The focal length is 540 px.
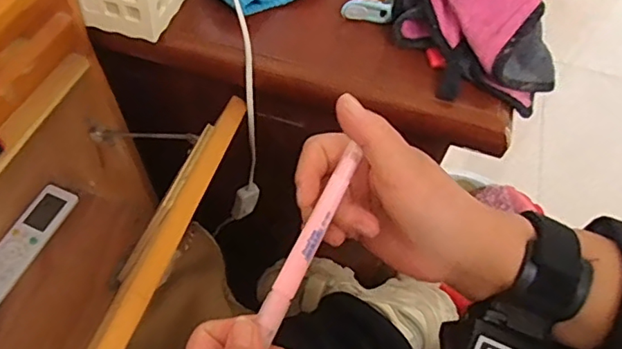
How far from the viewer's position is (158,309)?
59.7 centimetres

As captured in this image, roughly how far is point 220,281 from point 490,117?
37.4cm

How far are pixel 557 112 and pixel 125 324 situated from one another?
4.903ft

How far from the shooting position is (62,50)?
0.453 metres

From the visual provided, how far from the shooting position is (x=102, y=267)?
25.23 inches

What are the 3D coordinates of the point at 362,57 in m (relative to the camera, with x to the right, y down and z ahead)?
(0.045, -0.107, 0.494)

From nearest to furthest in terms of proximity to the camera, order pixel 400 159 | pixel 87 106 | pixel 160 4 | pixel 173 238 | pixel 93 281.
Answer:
pixel 400 159 < pixel 173 238 < pixel 160 4 < pixel 87 106 < pixel 93 281

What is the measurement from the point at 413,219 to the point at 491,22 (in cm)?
24.0

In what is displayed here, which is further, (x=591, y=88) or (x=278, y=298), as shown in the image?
(x=591, y=88)

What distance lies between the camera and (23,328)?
58.1 cm

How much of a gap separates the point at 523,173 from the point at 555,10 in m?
0.720

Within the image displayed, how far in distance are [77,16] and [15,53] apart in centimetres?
7.8

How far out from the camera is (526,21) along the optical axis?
1.564 ft

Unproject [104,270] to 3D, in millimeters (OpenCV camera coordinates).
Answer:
(-255, 119, 639)

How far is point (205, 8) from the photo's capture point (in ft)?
1.722

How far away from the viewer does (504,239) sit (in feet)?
1.030

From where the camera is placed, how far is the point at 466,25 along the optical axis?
47.3 cm

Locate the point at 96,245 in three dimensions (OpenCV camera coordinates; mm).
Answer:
(-273, 91, 656)

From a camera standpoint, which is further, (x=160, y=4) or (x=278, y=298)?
(x=160, y=4)

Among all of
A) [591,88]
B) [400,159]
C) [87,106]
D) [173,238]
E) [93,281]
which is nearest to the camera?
[400,159]

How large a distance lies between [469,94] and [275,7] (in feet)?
0.648

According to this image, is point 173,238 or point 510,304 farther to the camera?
point 173,238

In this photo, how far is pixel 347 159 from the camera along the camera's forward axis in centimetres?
31.6
